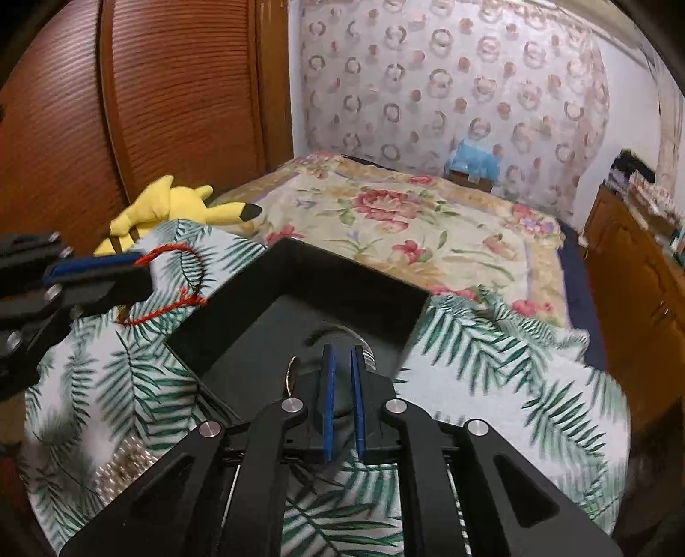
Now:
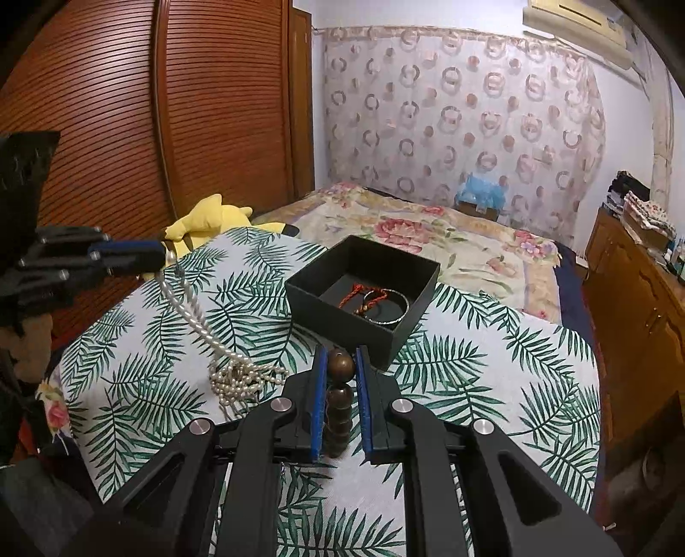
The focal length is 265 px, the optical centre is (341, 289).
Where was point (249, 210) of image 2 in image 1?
[209, 190]
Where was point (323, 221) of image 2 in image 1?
[294, 196]
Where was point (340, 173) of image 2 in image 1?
[320, 141]
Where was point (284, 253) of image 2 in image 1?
[210, 257]
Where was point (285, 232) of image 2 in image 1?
[242, 213]
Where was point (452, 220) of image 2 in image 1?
[443, 191]
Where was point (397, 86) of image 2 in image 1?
[381, 48]
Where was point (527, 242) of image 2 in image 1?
[527, 218]
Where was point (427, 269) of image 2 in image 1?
[409, 301]
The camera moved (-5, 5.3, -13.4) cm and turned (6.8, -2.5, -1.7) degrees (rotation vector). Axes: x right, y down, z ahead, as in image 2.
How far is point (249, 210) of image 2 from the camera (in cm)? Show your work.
Same point in image 1: (209, 190)
Lens distortion: too large to triangulate
Estimated depth ≈ 97.7 cm
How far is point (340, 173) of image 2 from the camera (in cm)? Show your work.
Same point in image 1: (320, 141)
Lens distortion: too large to triangulate
Estimated depth ≈ 225.7 cm
